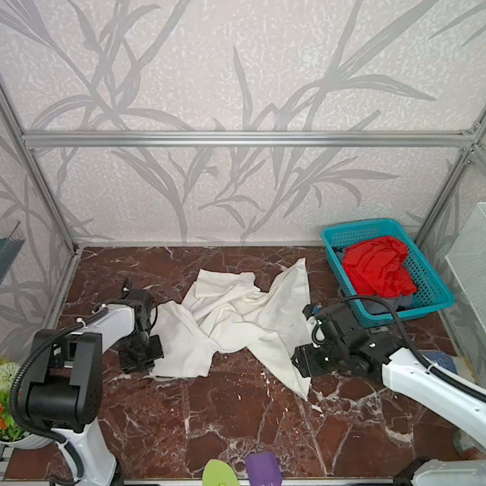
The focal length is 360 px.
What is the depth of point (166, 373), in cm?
94.0
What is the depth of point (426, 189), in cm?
112.8
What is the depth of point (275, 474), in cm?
77.6
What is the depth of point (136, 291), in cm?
83.4
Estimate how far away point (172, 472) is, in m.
0.794
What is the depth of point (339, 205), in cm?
118.4
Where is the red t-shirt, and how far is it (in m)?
(374, 269), 1.031 m
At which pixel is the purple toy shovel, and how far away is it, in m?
(264, 468), 0.790 m
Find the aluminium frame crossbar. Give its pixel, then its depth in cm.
(438, 139), 97.4 cm
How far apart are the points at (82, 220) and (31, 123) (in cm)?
33.2
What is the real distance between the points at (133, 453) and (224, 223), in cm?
73.5
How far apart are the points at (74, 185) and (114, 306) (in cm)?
57.2
